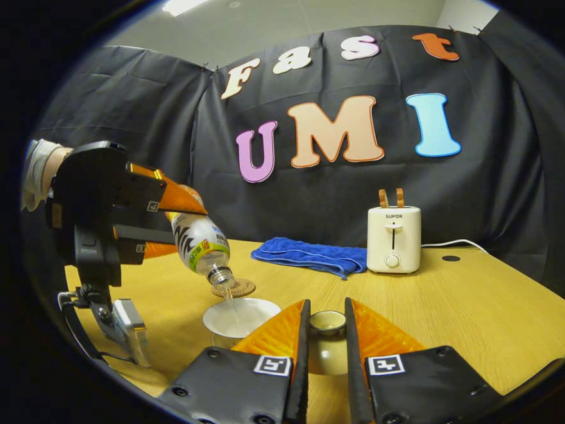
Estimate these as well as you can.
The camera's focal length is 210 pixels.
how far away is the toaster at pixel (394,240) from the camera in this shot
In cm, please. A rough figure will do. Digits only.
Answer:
39
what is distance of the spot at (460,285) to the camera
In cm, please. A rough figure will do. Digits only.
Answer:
26
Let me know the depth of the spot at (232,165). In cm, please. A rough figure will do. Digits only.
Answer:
108
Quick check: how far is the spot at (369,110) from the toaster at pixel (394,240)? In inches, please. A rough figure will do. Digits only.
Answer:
25
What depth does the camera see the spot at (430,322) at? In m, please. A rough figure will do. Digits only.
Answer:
0.19
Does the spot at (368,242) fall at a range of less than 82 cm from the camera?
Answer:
yes
